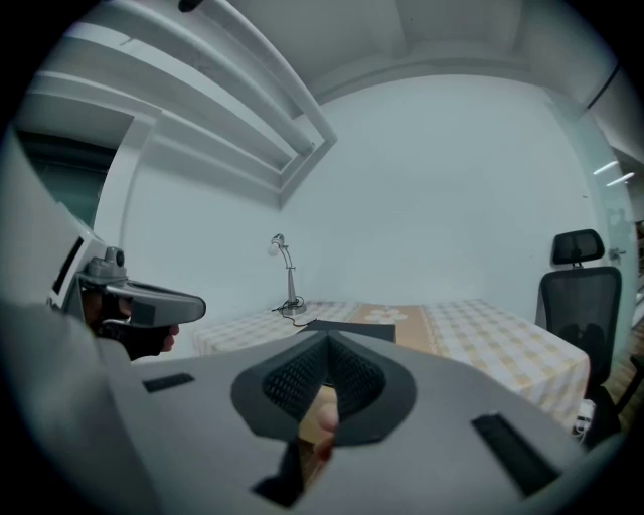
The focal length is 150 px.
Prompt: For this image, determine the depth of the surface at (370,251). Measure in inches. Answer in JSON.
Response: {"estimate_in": 32.4}

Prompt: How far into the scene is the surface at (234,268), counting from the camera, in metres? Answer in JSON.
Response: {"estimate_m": 0.770}

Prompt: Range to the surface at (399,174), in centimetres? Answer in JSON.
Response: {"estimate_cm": 75.2}

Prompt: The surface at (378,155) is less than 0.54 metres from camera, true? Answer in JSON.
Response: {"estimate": false}

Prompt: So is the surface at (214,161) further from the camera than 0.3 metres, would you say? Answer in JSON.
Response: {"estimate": true}

